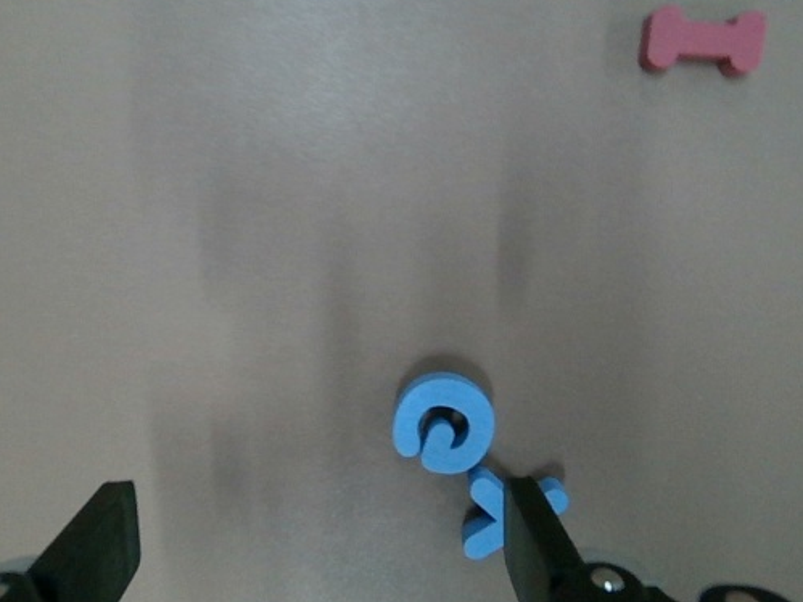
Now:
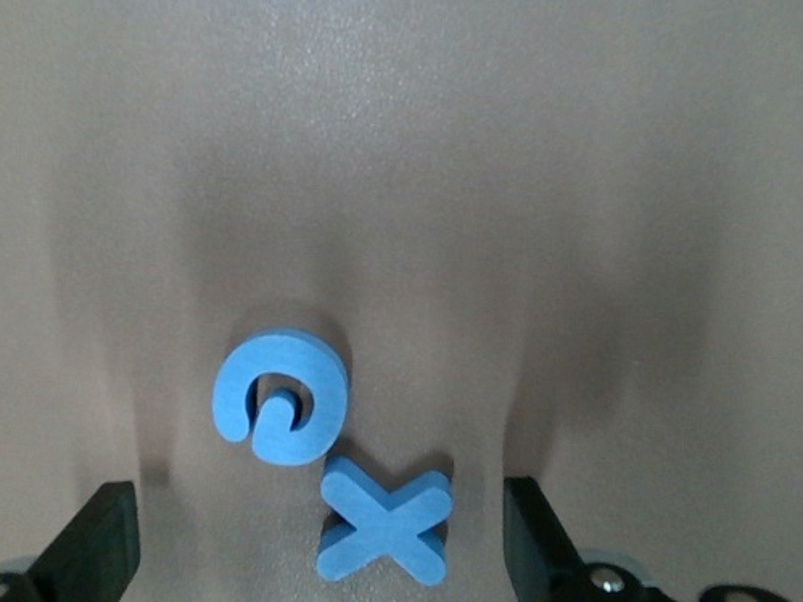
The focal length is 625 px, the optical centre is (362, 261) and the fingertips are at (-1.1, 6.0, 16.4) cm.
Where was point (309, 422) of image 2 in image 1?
[465, 442]
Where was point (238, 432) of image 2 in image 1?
[412, 450]
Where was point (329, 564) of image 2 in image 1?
[475, 546]
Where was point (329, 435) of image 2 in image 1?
[479, 452]
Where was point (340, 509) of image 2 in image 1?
[484, 506]
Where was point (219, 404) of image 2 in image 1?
[398, 429]
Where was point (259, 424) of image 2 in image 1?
[428, 443]
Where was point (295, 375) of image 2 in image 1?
[456, 408]
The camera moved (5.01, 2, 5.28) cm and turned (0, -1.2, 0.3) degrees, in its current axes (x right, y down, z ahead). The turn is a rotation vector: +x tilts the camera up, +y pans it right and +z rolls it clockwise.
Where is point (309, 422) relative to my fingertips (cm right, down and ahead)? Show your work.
In image 1: (465, 442)
Lens distortion: small
Without the rotation = (465, 442) rotated by (0, 1.2, -0.3) degrees = (479, 442)
Parallax in x = 479 − 309 = 170 px
Pixels from centre = 479 − 362 = 117 px
Depth = (focal length × move right − pixels from centre × move ahead) ÷ parallax = (625 × 5.01 − 117 × 5.28) ÷ 170 = (3131.25 − 617.76) ÷ 170 = 2513.49 ÷ 170 = 14.8 cm
Right of the camera = (x − centre x) × depth ÷ focal length = (309 − 362) × 14.8 ÷ 625 = -1.3 cm
Down from the camera = (y − centre y) × depth ÷ focal length = (422 − 261) × 14.8 ÷ 625 = 3.8 cm
From the fingertips = (right, down, depth) − fingertips = (-1.3, 3.8, 14.8) − (-1.1, 6.0, 16.4) = (-0.2, -2.2, -1.6) cm
Between the fingers? no
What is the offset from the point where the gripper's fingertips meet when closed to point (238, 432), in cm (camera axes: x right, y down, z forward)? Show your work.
In image 1: (412, 450)
Lens distortion: small
Without the rotation = (412, 450) rotated by (0, 1.2, -0.3) degrees = (426, 450)
Parallax in x = 426 − 238 = 188 px
Pixels from centre = 426 − 362 = 64 px
Depth = (focal length × move right − pixels from centre × move ahead) ÷ parallax = (625 × 5.01 − 64 × 5.28) ÷ 188 = (3131.25 − 337.92) ÷ 188 = 2793.33 ÷ 188 = 14.9 cm
Right of the camera = (x − centre x) × depth ÷ focal length = (238 − 362) × 14.9 ÷ 625 = -3.0 cm
Down from the camera = (y − centre y) × depth ÷ focal length = (432 − 261) × 14.9 ÷ 625 = 4.1 cm
From the fingertips = (right, down, depth) − fingertips = (-3.0, 4.1, 14.9) − (-1.1, 6.0, 16.4) = (-1.9, -1.9, -1.5) cm
Between the fingers? no
